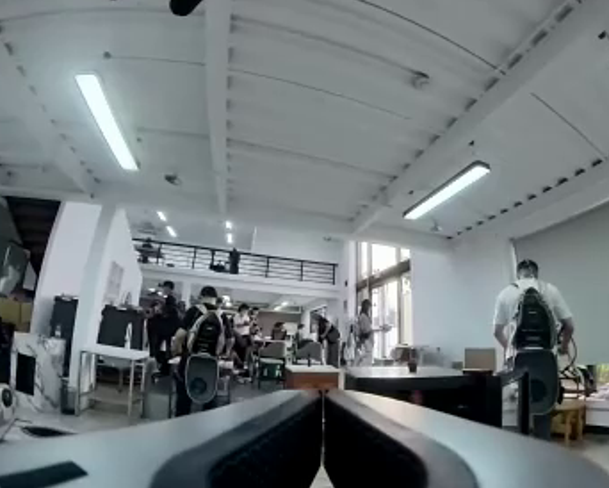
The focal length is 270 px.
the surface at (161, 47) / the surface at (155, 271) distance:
4.04 m
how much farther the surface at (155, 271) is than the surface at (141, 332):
1.34 m
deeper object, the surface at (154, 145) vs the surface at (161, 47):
The surface at (154, 145)
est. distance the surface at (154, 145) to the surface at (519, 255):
4.97 m
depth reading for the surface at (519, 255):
3.27 m
